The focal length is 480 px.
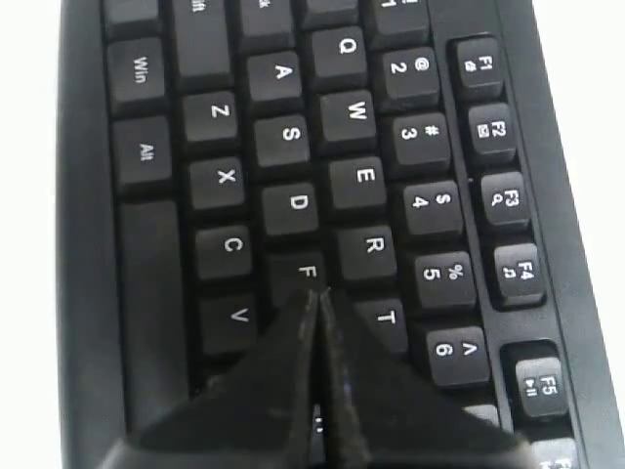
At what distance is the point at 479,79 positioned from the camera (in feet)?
0.428

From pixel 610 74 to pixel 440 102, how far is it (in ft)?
0.211

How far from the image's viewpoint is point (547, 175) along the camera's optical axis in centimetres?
12.9

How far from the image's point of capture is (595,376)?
12.0 cm

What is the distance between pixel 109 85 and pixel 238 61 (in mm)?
37

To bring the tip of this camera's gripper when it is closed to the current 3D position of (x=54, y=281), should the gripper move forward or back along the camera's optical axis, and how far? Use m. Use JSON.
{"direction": "forward", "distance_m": 0.024}

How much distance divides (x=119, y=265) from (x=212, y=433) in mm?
84

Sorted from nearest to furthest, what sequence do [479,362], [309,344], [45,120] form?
[309,344]
[479,362]
[45,120]

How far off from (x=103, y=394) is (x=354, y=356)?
7.8cm

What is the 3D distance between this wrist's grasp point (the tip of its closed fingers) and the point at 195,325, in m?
0.033

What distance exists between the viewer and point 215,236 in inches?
5.00

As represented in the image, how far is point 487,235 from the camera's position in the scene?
4.97 inches

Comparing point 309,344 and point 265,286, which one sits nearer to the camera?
point 309,344

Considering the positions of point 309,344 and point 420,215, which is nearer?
point 309,344

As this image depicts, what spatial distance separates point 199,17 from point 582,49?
0.390 feet

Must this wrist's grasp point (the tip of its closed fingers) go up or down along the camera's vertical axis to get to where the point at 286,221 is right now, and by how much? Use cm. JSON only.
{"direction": "up", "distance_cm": 3.2}

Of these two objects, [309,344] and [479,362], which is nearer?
[309,344]

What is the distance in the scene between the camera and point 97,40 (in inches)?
5.52

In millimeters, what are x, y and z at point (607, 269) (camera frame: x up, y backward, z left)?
(-16, -145, -88)

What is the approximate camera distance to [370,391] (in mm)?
70

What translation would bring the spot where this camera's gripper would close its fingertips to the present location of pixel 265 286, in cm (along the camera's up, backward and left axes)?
(1.5, -0.6, 1.4)

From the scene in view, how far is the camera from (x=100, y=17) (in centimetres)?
14.1

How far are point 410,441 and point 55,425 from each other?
0.406 feet

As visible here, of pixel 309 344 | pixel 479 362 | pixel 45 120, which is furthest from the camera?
pixel 45 120

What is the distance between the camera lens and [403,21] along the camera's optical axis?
13.4 cm

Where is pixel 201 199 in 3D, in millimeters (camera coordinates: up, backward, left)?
(4, -129, 29)

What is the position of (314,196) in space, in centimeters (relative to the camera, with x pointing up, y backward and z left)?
(0.5, -12.8, -0.1)
